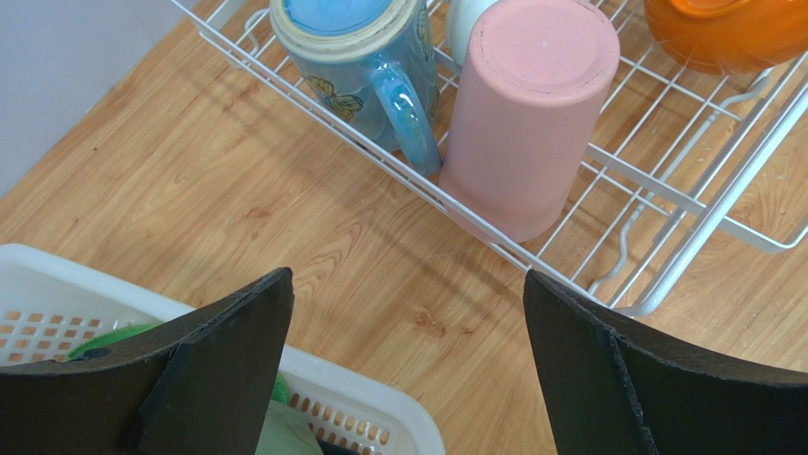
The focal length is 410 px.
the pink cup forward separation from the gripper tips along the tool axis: 6.2 cm.
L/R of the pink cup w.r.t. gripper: Right.
